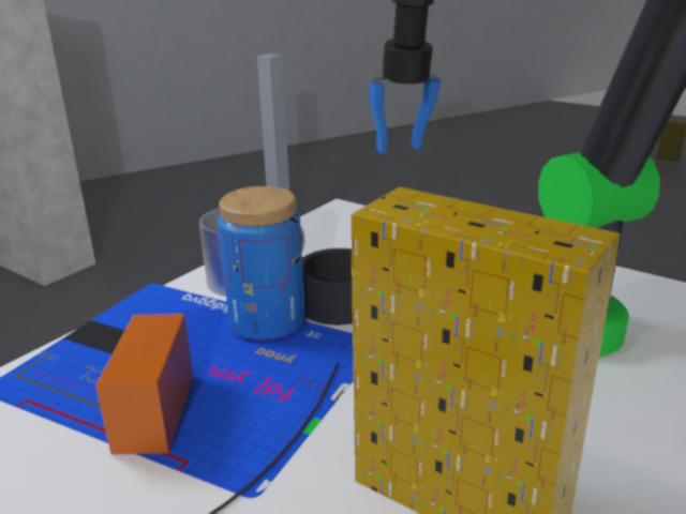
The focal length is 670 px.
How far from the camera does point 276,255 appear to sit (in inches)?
25.20

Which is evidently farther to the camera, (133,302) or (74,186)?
(74,186)

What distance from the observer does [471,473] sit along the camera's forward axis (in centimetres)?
43.4

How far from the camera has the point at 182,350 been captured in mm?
591

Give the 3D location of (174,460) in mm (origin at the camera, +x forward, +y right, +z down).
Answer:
(530, -133, 161)

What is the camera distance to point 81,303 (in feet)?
7.449

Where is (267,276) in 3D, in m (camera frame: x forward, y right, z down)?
(0.646, -0.073, 0.019)

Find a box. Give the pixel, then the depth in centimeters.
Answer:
(474, 352), 39.6 centimeters

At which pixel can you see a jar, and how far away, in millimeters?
[262,262], 639 millimeters

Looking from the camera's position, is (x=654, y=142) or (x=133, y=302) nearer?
(x=654, y=142)

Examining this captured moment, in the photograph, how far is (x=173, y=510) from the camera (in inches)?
19.10

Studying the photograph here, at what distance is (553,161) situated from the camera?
1.996 ft

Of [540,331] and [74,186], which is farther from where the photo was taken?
[74,186]

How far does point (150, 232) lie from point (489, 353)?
8.456 ft

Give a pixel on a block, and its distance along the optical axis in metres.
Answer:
(146, 384), 0.508 metres

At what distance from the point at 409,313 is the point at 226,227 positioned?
277 mm

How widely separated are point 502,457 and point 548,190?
0.966 feet

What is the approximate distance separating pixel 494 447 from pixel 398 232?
14.6 centimetres

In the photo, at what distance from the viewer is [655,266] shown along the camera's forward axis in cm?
244.2

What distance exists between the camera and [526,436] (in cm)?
39.6
